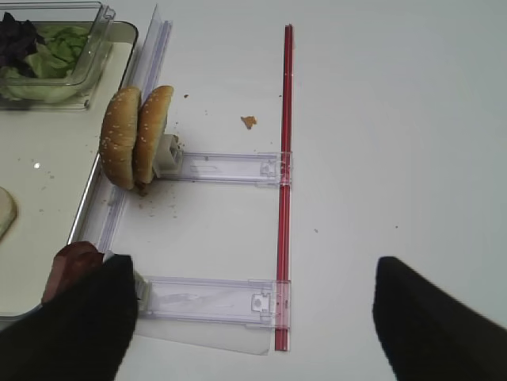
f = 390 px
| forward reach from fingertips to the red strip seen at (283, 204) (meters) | 0.241 |
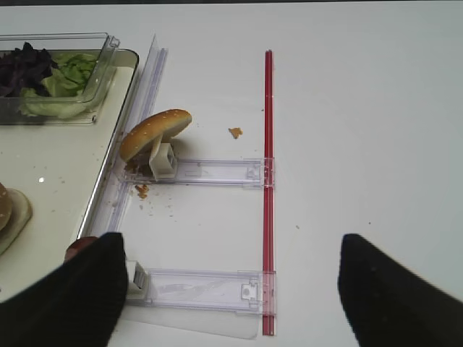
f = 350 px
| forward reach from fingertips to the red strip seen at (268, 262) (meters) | 0.186 |
